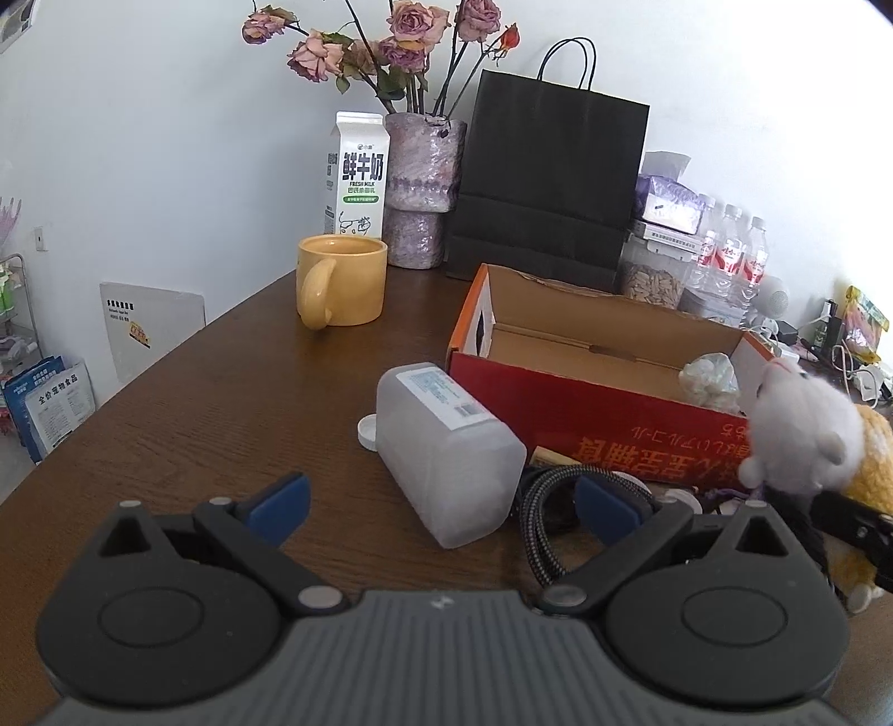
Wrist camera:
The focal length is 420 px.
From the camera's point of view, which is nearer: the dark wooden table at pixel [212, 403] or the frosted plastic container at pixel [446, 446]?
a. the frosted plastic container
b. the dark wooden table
a
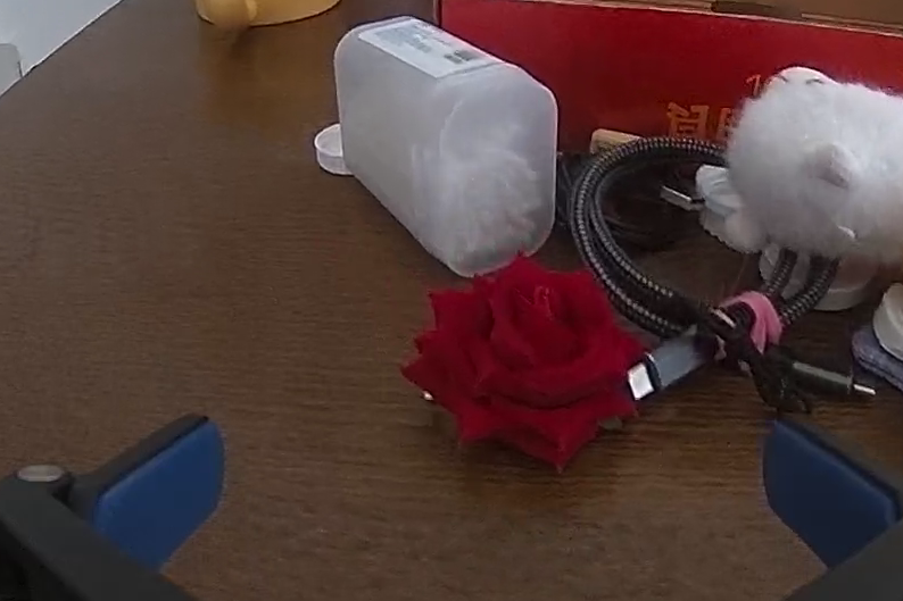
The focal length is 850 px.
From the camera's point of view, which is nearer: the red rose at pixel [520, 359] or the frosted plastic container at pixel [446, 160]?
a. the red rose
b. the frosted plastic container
a
